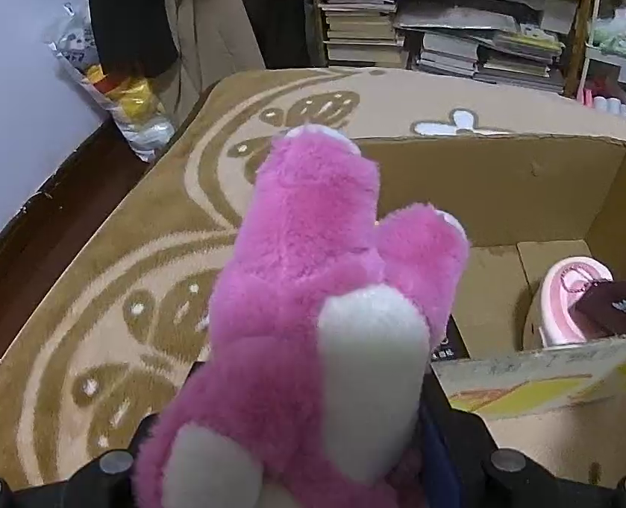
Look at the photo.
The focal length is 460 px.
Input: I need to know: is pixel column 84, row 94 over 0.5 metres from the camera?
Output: Yep
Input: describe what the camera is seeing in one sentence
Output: A pink and white plush toy is at the gripper over a bed or table covered with a tan and brown patterned blanket, with an open cardboard box to the right and stacks of books behind.
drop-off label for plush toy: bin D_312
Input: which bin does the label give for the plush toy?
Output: bin D_312
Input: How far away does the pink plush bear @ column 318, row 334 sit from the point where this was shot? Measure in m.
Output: ~0.089 metres
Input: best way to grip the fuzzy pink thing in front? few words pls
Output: gently around its soft body
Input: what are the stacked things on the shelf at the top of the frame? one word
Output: books
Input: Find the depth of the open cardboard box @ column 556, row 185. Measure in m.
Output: ~0.296 metres
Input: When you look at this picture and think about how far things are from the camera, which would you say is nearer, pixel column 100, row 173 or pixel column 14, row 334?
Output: Pixel column 14, row 334
